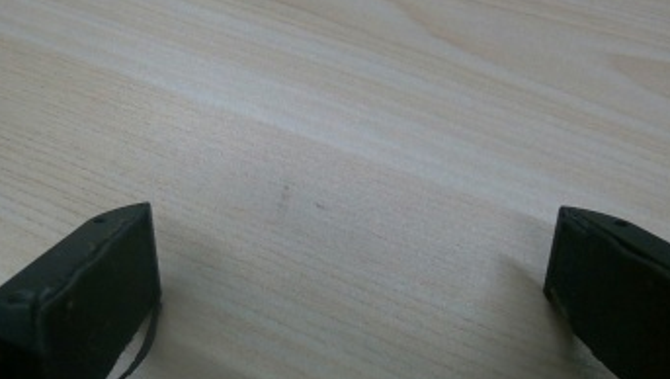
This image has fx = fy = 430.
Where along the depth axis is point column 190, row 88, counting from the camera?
The depth is 12.7 centimetres.
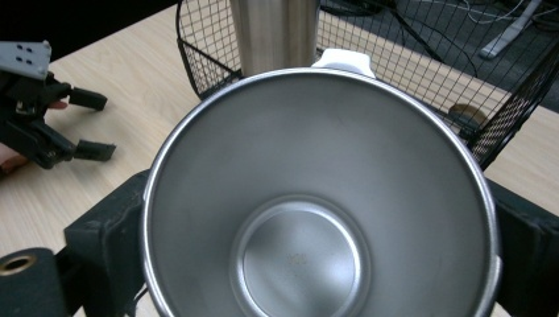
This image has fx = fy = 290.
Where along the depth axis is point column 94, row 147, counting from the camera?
The depth is 32.4 centimetres.
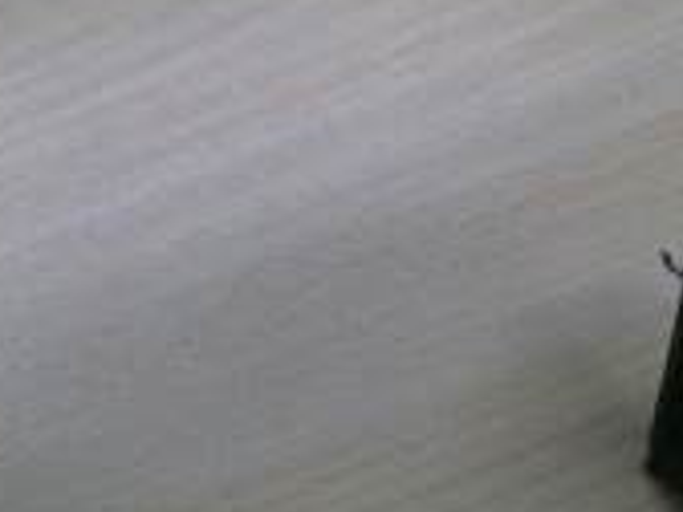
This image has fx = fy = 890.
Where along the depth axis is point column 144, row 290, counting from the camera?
The depth is 10.6 centimetres.
